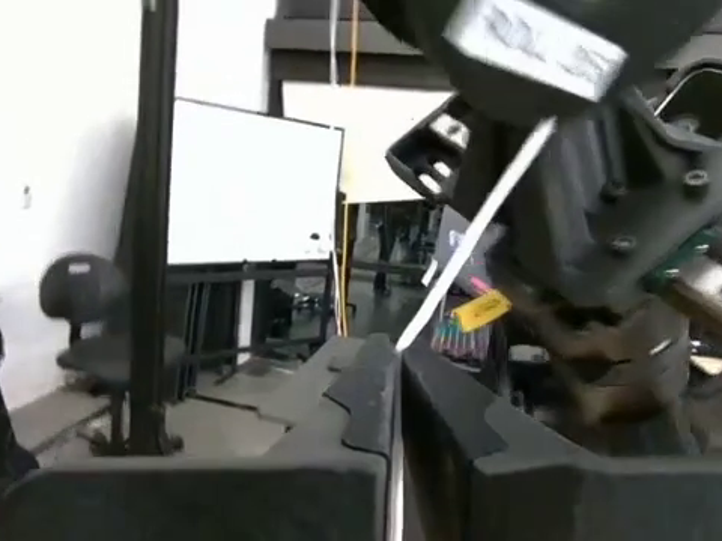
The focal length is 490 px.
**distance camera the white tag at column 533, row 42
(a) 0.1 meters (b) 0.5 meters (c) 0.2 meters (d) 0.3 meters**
a

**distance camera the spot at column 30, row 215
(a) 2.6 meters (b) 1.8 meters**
a

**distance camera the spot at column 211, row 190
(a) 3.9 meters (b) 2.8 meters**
b

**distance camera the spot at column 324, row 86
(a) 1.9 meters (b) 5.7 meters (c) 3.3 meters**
c

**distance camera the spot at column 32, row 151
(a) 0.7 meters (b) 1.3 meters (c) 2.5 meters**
c

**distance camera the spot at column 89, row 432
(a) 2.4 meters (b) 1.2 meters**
a

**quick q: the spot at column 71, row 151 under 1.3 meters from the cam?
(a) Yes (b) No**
b

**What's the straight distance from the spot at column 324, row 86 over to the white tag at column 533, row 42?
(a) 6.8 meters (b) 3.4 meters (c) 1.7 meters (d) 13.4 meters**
b

